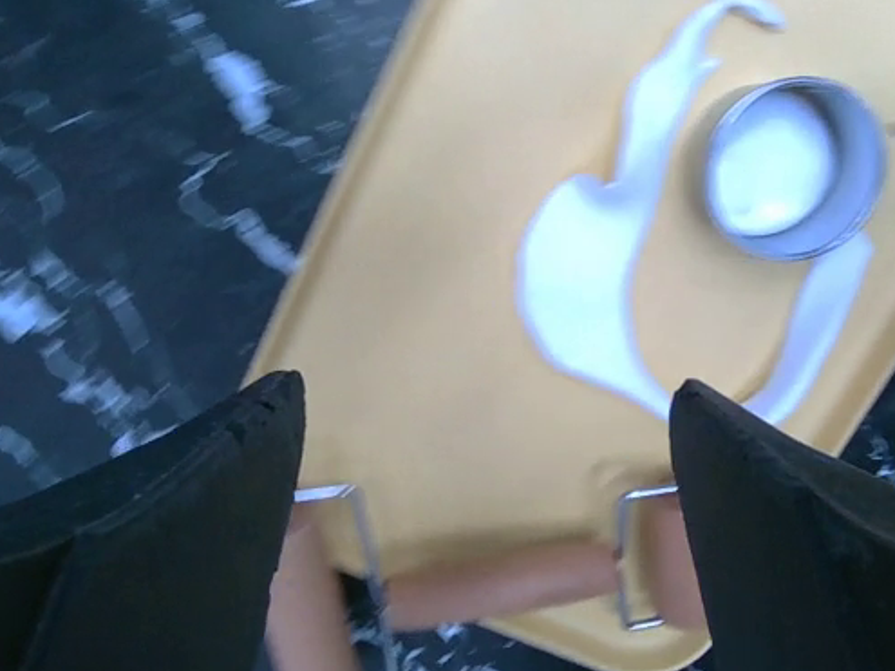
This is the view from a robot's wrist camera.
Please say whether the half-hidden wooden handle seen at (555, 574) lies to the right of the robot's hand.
Yes.
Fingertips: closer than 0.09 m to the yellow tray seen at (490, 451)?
No.
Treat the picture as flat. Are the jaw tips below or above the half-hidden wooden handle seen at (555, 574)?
Above.
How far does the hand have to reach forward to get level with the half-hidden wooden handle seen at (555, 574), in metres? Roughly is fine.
0.03
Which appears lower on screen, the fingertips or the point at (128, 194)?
The fingertips.
